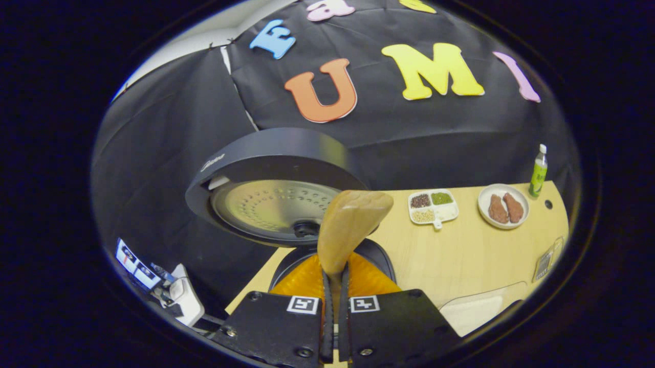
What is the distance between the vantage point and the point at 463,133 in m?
0.45

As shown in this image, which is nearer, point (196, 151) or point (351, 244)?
point (351, 244)

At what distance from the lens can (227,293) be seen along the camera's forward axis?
2.326 ft

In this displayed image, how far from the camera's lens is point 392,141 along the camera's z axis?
610 mm

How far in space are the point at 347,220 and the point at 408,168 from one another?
2.162 feet

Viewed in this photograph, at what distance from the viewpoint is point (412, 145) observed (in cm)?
58.4

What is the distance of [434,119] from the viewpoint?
48.4 cm

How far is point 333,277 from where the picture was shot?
0.10 metres

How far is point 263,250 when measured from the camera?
3.650 ft

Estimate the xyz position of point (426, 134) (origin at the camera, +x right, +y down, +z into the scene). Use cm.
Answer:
(37.8, -23.6, 53.2)

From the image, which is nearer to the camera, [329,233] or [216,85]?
[329,233]

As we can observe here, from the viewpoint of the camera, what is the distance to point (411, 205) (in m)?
0.52

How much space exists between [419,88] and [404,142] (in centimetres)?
26.8

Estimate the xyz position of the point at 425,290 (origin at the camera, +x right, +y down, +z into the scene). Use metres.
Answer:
(0.221, 0.269, 0.256)

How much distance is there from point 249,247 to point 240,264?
0.17 meters

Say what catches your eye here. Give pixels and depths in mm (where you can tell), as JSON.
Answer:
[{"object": "bottle", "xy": [538, 171]}, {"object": "wooden spoon", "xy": [350, 227], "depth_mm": 83}, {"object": "desk", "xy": [460, 255], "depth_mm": 282}, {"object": "plate", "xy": [501, 206]}, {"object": "divided dish", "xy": [432, 206], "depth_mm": 461}]

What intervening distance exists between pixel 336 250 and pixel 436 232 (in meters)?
0.44

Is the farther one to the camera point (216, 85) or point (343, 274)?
point (216, 85)
